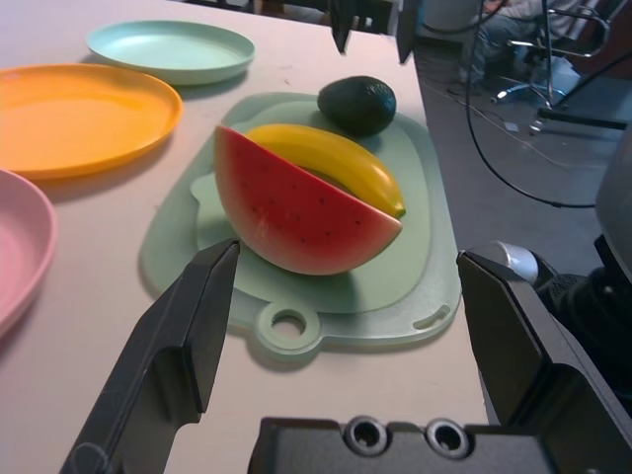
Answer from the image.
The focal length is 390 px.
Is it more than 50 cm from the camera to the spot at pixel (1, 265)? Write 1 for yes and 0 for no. 0
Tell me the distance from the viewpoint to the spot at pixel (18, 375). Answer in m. 0.171
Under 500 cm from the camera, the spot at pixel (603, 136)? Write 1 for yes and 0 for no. 1
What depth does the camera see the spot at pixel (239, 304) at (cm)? 20.7
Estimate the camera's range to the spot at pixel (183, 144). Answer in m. 0.329
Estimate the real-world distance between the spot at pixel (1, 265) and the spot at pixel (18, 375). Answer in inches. 2.8
